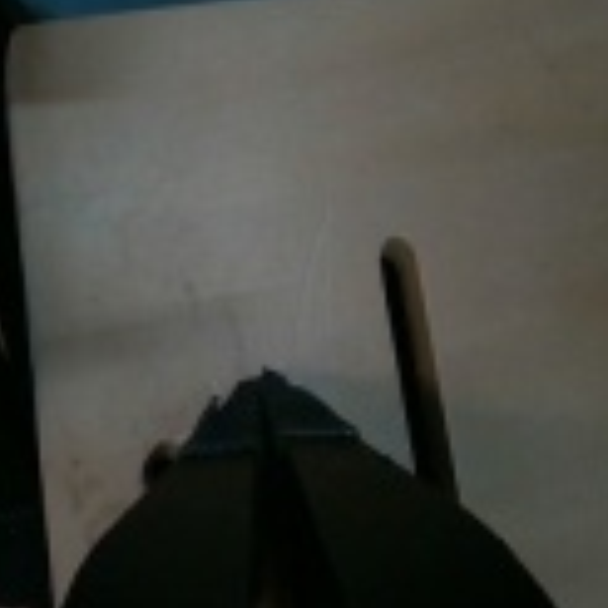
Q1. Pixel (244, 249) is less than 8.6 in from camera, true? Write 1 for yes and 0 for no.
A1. 1

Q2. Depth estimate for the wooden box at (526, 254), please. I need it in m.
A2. It's 0.165 m away.

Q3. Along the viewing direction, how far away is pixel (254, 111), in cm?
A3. That's 15.5 cm.

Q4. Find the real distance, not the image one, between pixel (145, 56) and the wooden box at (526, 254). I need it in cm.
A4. About 8.3 cm apart.

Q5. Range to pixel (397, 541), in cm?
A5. Looks like 8.8 cm.

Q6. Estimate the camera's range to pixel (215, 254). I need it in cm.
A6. 14.7 cm or so.

